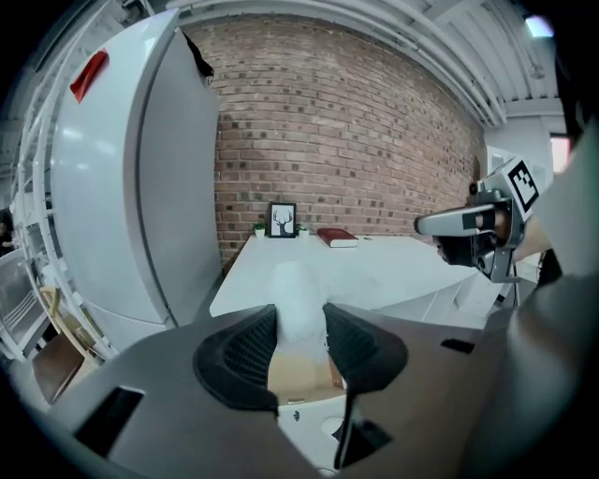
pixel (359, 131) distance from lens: 74.0 cm
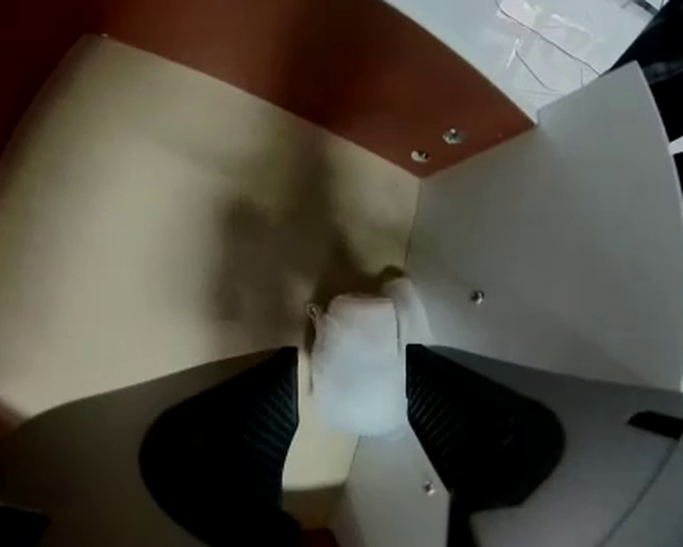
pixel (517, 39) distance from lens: 53.9 cm
